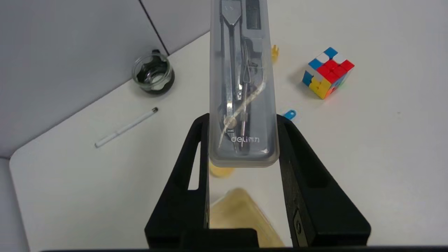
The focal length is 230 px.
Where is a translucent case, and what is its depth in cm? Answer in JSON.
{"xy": [243, 137], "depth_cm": 8.5}
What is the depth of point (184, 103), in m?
0.47
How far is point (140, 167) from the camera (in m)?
0.43
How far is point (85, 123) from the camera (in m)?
0.49
